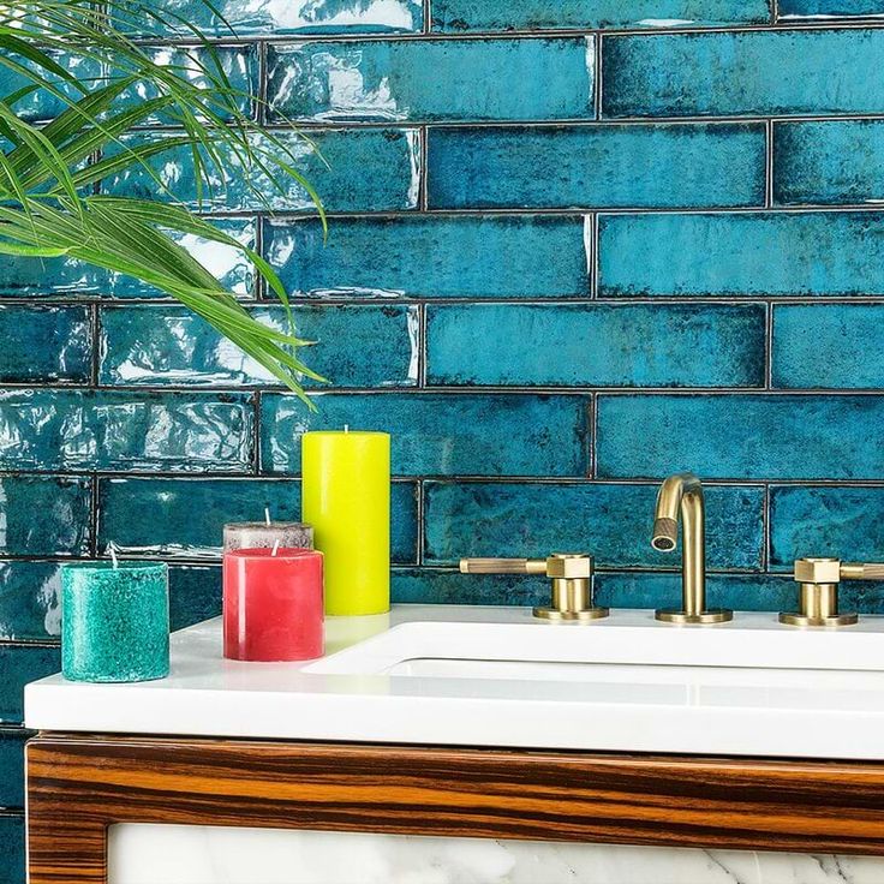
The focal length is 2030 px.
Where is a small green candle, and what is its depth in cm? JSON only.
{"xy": [114, 621], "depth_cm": 143.9}
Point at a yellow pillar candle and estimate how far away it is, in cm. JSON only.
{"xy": [350, 515], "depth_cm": 172.1}
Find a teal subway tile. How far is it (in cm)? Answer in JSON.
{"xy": [597, 166], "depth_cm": 181.6}
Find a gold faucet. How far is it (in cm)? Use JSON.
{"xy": [692, 548], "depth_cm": 172.2}
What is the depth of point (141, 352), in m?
1.877
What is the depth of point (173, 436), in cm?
187.4
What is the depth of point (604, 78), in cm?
181.6
